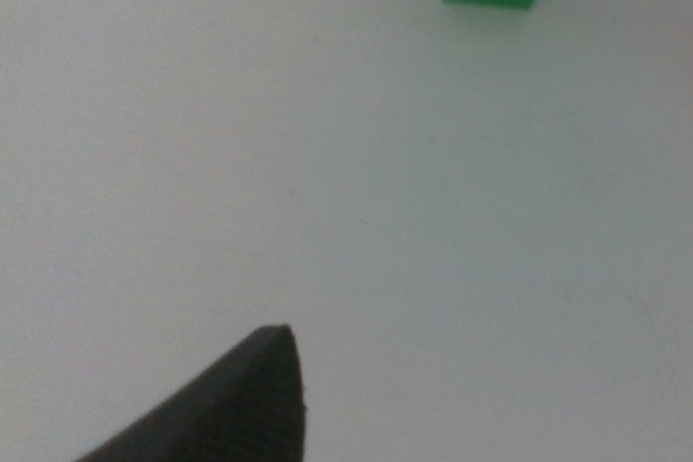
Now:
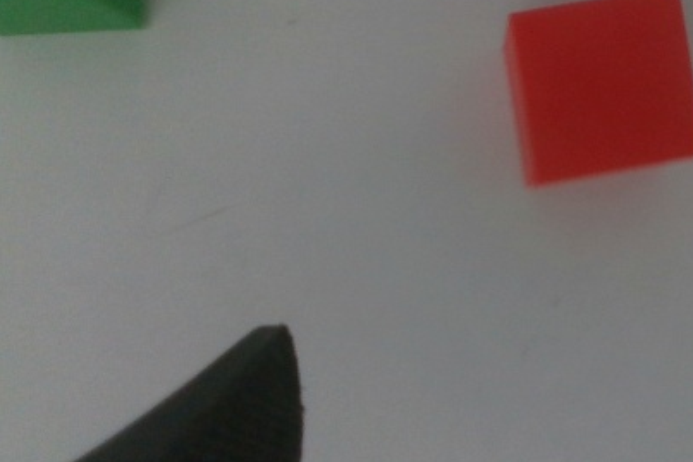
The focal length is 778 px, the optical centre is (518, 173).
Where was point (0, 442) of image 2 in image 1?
[412, 241]
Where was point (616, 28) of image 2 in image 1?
out of view
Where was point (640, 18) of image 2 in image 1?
out of view
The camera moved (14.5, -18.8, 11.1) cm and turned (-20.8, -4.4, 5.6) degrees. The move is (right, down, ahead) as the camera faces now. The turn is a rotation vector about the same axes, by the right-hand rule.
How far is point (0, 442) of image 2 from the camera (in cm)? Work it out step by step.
Match in image 1: (412, 241)
Lens distortion: small
Without the rotation = (412, 241) rotated by (20.8, 4.4, -5.6) degrees = (464, -39)
Parallax in y = -39 - 442 = -481 px
Pixels from centre = -39 - 173 = -212 px
Depth = (focal length × move down - pixels from centre × move ahead) / parallax = (778 × (-18.8) - (-212) × 11.1) / (-481) = (-14626.4 - (-2353.2)) / (-481) = -12273.2 / (-481) = 25.5 cm
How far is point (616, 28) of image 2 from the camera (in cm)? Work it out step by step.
Match in image 1: out of view, so can't triangulate
Depth by eye ≈ 22.2 cm
